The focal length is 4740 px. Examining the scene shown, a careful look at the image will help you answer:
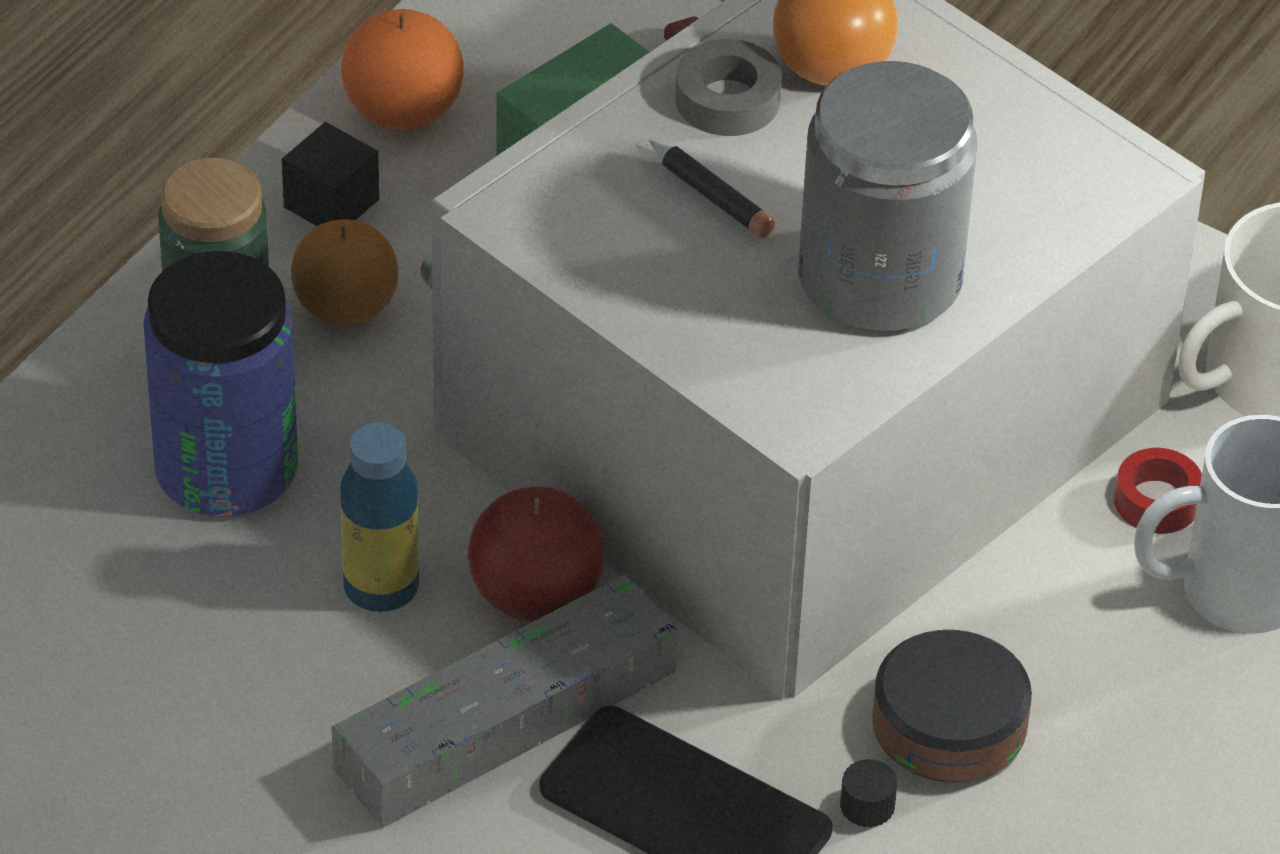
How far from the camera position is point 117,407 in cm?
274.0

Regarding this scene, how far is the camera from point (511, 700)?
2550 millimetres

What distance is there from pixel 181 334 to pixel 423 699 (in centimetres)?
24.1

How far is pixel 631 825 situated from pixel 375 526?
0.22 m

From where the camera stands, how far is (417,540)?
2622mm

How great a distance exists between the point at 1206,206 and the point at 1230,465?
134.0cm

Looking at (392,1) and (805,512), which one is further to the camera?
(392,1)

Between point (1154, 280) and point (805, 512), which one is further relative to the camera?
point (1154, 280)

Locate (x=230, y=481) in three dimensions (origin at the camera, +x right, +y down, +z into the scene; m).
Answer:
(-0.229, 0.031, 2.656)

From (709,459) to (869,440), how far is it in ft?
0.29

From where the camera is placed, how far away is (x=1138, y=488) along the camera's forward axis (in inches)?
106.93

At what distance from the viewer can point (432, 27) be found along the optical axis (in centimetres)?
286.9

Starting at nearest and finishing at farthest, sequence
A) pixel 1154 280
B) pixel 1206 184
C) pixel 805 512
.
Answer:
pixel 805 512 < pixel 1154 280 < pixel 1206 184

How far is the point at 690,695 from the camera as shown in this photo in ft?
8.54

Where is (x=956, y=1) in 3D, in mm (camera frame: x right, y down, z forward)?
(274, -369, 4114)

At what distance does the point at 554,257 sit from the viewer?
101.47 inches

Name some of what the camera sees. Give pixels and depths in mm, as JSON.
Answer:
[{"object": "box", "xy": [503, 699], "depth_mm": 2550}]

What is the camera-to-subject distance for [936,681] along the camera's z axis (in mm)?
2570
